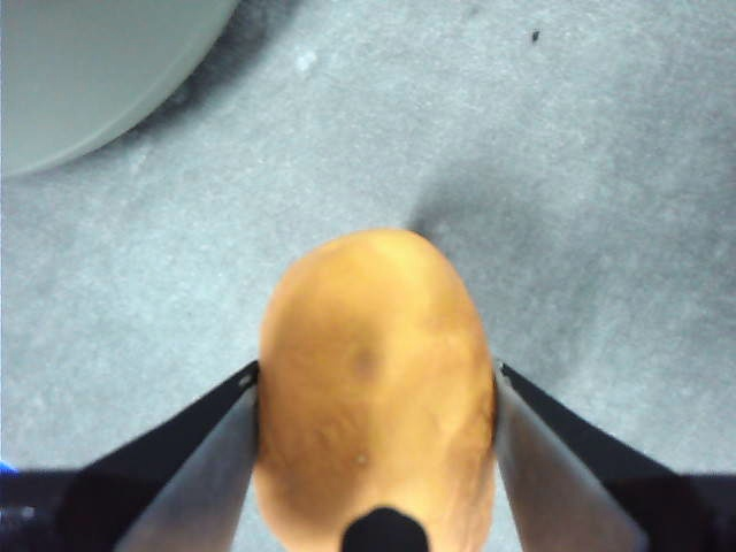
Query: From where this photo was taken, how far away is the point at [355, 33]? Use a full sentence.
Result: The range from the camera to the point at [355, 33] is 20cm.
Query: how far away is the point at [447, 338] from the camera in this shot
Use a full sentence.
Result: The camera sees the point at [447, 338] at a depth of 11cm.
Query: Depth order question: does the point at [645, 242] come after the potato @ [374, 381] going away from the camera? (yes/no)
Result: yes
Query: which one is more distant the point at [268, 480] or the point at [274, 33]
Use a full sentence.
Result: Between the point at [268, 480] and the point at [274, 33], the more distant from the lens is the point at [274, 33].
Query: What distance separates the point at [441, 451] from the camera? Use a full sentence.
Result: From the viewpoint of this photo, the point at [441, 451] is 10cm away.
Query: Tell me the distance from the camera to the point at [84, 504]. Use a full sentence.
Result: The point at [84, 504] sits 6cm from the camera.
